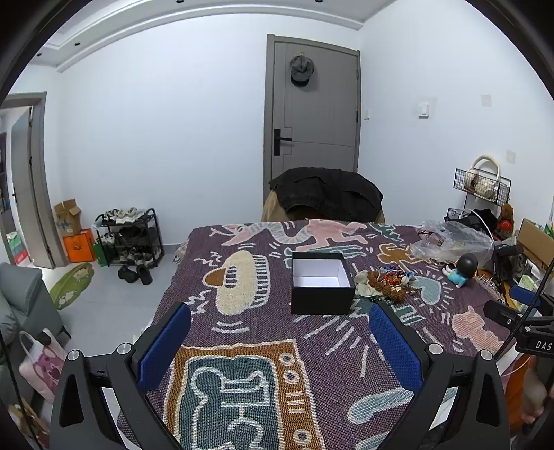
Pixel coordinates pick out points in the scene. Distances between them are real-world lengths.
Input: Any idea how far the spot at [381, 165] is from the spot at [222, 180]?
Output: Estimated: 1320mm.
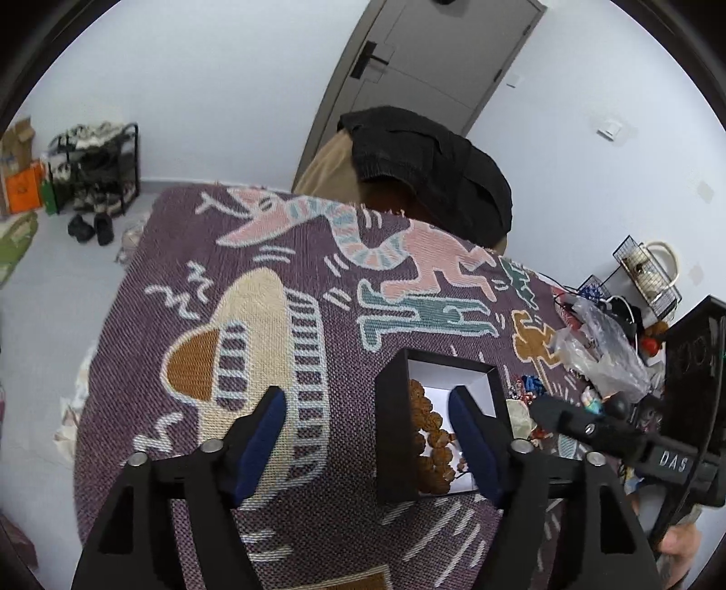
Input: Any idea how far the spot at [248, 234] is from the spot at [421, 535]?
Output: Estimated: 356mm.
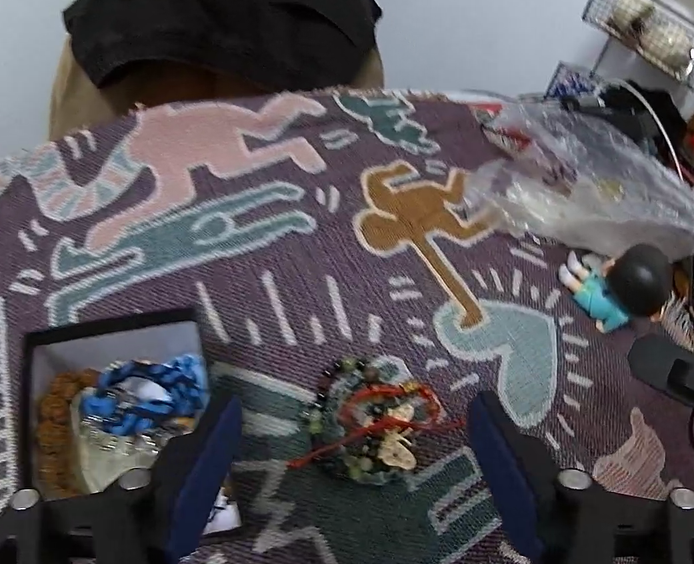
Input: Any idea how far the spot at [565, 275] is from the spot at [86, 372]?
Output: Estimated: 384mm.
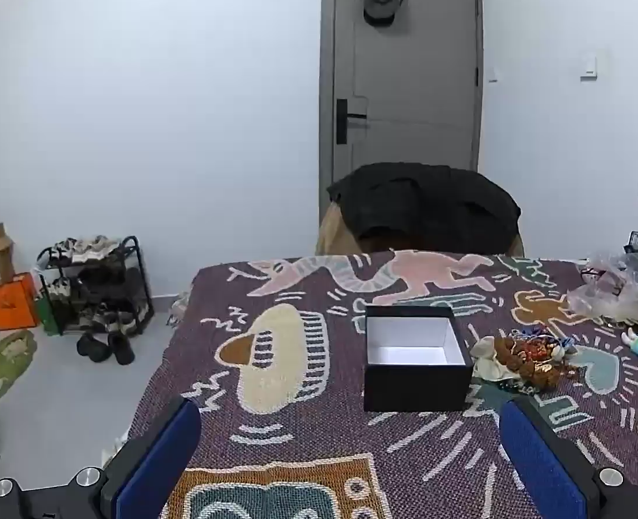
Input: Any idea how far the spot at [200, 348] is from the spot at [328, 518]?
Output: Estimated: 276mm.
